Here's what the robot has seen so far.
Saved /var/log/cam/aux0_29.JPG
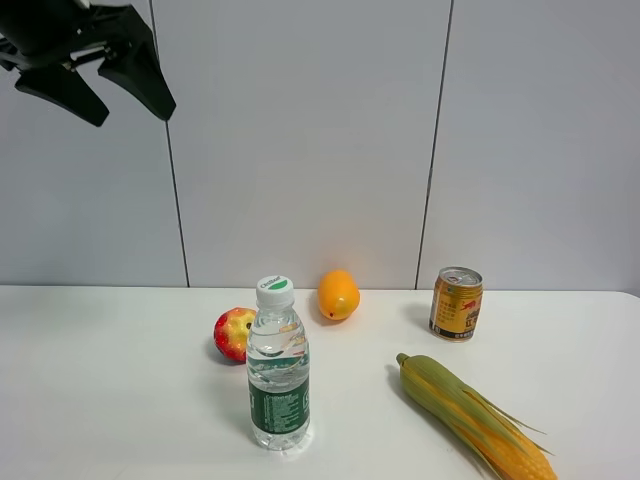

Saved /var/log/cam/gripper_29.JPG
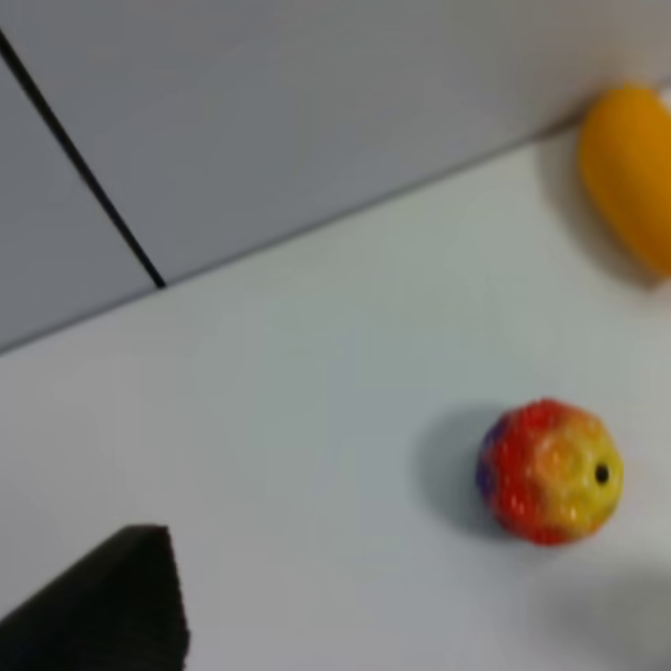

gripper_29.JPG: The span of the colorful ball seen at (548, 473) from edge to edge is 6 cm.
